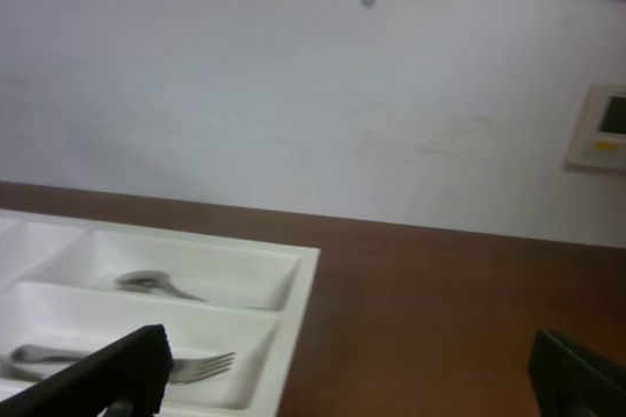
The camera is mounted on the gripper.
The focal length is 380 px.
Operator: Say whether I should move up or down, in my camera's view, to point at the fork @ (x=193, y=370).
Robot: down
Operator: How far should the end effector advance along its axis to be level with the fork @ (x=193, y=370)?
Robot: 163 mm
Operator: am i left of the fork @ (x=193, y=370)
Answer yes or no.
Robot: no
